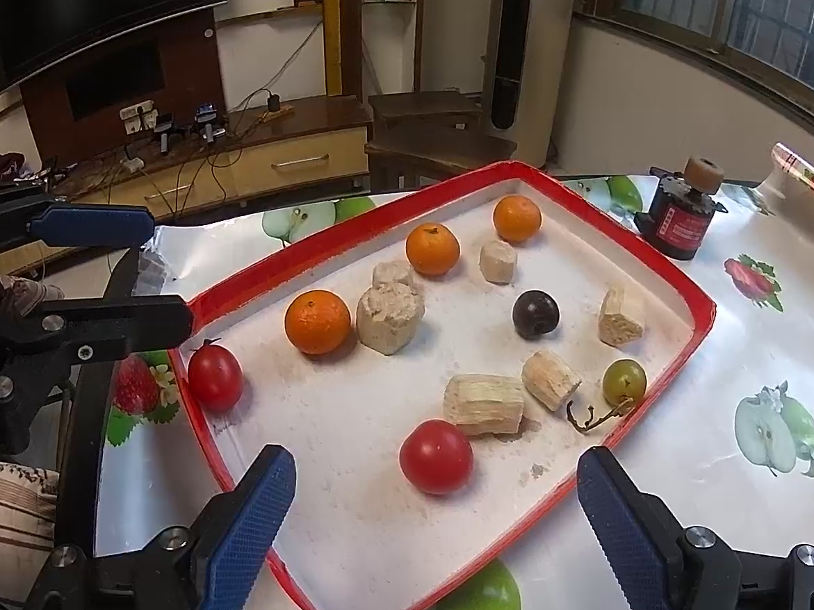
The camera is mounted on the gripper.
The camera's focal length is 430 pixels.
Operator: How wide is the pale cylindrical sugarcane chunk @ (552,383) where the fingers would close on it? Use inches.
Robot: Approximately 1.2 in.
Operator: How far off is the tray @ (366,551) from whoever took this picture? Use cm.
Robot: Roughly 16.9 cm.
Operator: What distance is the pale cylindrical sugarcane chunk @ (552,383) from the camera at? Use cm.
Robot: Close to 20.8 cm.
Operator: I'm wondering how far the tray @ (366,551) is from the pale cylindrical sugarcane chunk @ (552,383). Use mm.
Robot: I get 120 mm.
